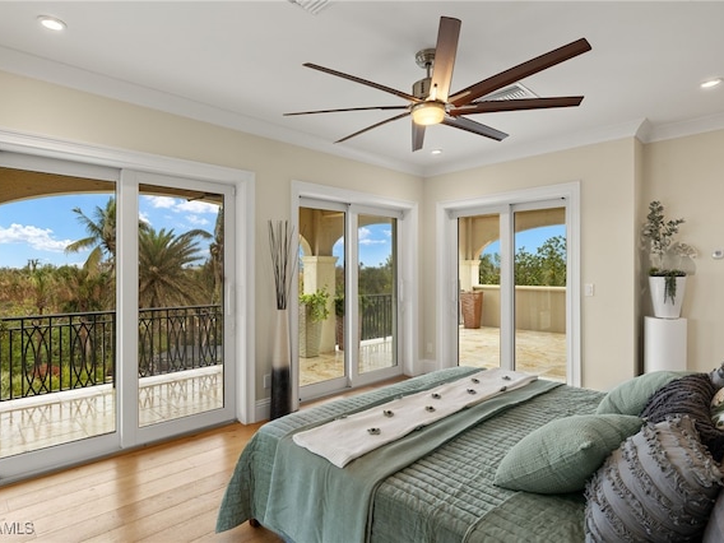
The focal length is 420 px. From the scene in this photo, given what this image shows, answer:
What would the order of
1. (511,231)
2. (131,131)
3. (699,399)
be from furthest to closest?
(511,231)
(131,131)
(699,399)

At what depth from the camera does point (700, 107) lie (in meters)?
3.51

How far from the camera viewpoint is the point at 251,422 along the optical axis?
3.71 meters

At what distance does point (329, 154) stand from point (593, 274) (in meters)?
2.88

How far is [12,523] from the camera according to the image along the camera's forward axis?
2.21 meters

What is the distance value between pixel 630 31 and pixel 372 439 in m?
2.60

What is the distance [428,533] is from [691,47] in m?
3.04

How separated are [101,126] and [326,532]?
2.94 metres

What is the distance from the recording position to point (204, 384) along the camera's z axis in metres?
3.64

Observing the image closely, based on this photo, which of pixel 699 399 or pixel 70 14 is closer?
pixel 699 399

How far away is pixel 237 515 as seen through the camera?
206 centimetres

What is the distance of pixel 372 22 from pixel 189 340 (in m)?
2.77

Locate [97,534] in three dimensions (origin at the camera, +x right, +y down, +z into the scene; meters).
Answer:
(-1.36, 1.35, 2.12)

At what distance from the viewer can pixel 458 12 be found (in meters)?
2.18

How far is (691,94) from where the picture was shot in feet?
10.7

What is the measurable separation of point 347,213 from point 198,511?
323 cm

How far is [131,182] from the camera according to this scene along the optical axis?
3.13 meters

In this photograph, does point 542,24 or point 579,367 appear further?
point 579,367

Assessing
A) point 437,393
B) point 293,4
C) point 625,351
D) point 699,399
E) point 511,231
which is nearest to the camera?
point 699,399

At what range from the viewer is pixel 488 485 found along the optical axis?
154 centimetres

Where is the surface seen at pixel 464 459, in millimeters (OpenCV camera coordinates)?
(424, 779, 1747)

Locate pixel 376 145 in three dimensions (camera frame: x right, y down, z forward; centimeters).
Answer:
(15, -134, 450)
